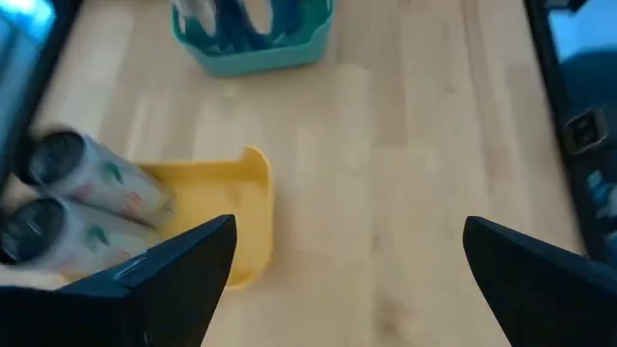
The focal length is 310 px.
The gap between the jaw tips and the can at column 63, row 237 is about 22.8 centimeters.
